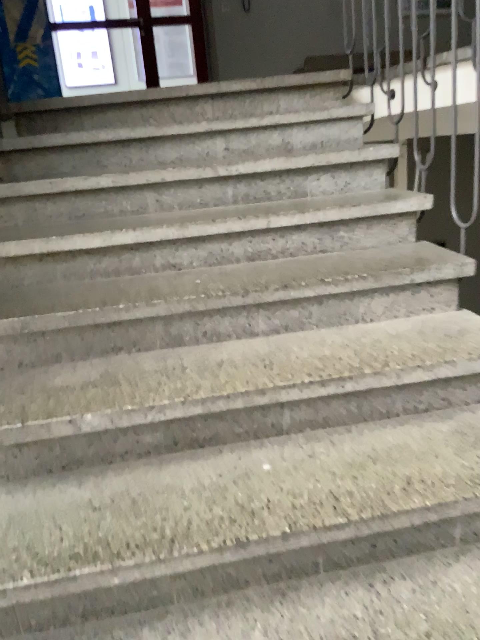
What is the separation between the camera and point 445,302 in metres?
1.65

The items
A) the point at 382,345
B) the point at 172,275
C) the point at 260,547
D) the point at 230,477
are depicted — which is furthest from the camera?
the point at 172,275

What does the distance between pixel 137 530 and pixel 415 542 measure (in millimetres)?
587

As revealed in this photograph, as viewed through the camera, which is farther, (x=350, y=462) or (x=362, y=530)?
(x=350, y=462)

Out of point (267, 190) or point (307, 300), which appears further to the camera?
point (267, 190)

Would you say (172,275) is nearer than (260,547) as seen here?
No

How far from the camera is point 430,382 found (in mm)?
1378

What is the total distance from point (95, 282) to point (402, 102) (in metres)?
1.24

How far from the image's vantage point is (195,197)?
2.01 m

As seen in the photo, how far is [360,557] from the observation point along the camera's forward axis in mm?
1142

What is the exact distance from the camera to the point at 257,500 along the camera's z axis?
3.71ft

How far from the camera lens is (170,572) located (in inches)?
41.7

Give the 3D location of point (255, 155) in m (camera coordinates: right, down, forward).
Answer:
(0.06, -0.63, 2.16)

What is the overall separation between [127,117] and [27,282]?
1013mm

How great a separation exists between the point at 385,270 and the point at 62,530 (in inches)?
44.2

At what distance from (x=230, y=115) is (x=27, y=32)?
2.03 m

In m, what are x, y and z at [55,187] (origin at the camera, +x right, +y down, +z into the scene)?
(-0.68, -0.46, 1.99)

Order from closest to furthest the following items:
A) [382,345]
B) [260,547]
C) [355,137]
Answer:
[260,547] → [382,345] → [355,137]

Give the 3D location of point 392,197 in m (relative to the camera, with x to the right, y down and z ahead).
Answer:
(0.55, -0.41, 1.92)

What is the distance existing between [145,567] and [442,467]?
664 mm

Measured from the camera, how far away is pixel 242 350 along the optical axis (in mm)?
1520

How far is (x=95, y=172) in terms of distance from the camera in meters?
2.16

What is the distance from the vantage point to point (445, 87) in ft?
5.42
